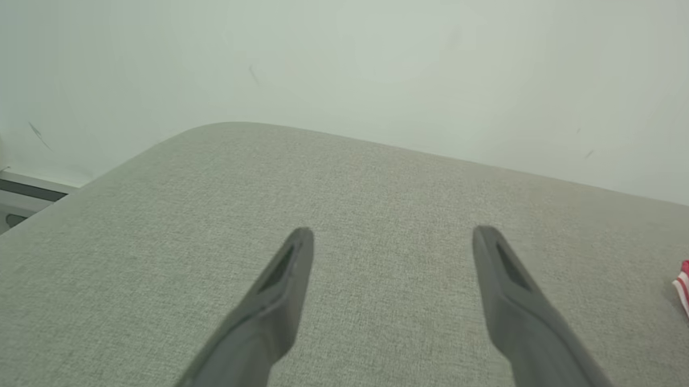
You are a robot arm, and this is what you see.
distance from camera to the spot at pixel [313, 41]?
0.633 m

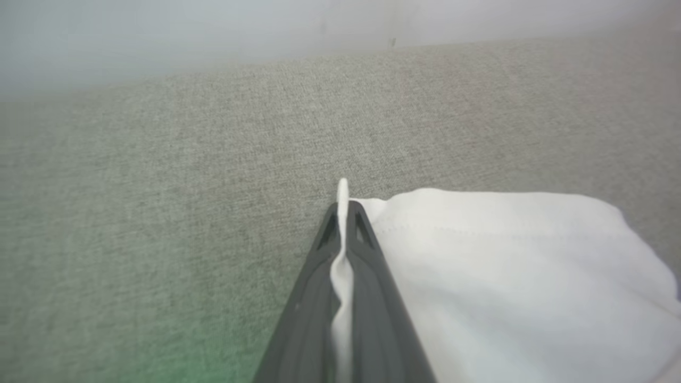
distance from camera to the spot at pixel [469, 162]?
0.103 m

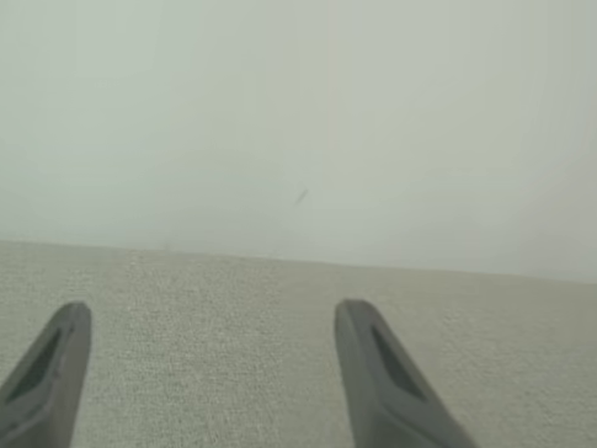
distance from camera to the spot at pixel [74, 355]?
0.090 m

